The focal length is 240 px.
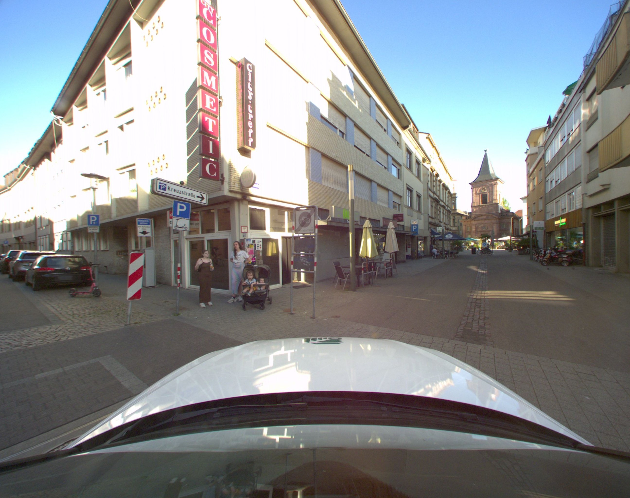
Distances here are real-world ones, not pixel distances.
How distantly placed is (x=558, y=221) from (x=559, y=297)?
19.8m

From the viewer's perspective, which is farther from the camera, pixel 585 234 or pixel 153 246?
pixel 585 234

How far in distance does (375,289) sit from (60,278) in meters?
12.8

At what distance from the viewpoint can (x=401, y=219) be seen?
18.3 m

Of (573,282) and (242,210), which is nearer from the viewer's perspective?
(242,210)

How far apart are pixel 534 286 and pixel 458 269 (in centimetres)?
653

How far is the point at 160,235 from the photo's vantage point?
10438 mm

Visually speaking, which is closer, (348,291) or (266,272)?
(266,272)

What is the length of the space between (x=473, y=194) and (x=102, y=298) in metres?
92.7

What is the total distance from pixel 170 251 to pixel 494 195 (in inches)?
3522

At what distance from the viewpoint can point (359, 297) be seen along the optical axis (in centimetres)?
730

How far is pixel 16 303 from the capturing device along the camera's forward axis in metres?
7.18

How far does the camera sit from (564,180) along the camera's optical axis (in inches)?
749

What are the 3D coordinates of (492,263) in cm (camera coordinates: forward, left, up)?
(1904, -1400, -129)

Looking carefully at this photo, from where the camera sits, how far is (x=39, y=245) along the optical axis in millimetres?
27966

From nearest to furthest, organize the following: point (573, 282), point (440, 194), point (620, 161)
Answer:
point (620, 161)
point (573, 282)
point (440, 194)

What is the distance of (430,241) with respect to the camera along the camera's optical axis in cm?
3141

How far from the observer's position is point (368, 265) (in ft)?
32.2

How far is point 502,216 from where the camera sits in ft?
235

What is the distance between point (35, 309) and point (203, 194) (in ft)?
18.1

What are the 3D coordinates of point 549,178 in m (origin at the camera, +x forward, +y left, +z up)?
(23.82, -23.28, 6.87)

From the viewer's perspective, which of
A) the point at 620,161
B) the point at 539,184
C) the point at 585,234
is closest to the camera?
the point at 620,161

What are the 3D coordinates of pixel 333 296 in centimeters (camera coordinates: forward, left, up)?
(753, -44, -153)
